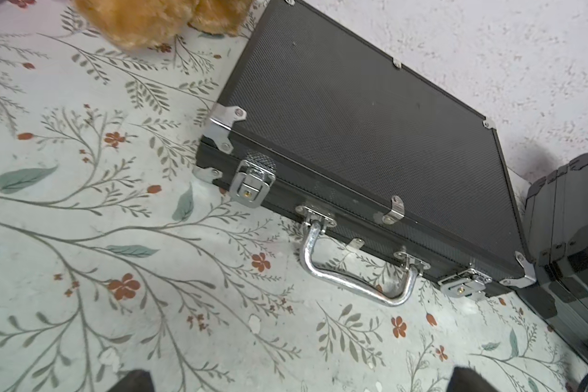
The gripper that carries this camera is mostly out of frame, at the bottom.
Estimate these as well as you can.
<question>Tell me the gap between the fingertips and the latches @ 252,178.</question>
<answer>14.8 cm.</answer>
